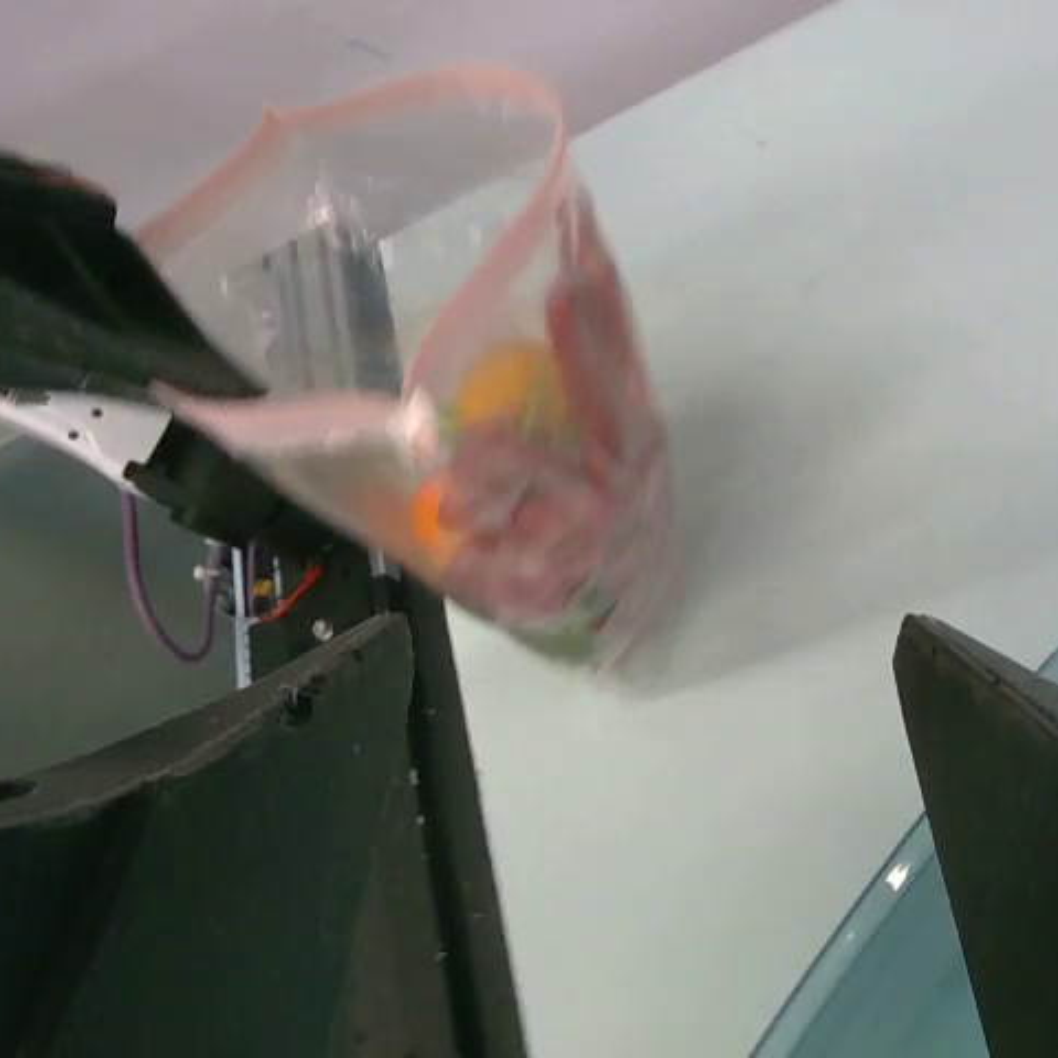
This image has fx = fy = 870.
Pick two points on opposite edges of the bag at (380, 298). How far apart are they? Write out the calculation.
Actual size ≈ 20.1 cm
Edge pixels: (324, 104), (470, 610)
Apparent size = √((470 - 324)² + (610 - 104)²) = 527 px
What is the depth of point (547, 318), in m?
0.288
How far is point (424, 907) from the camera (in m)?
0.512
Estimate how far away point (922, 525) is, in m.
0.498
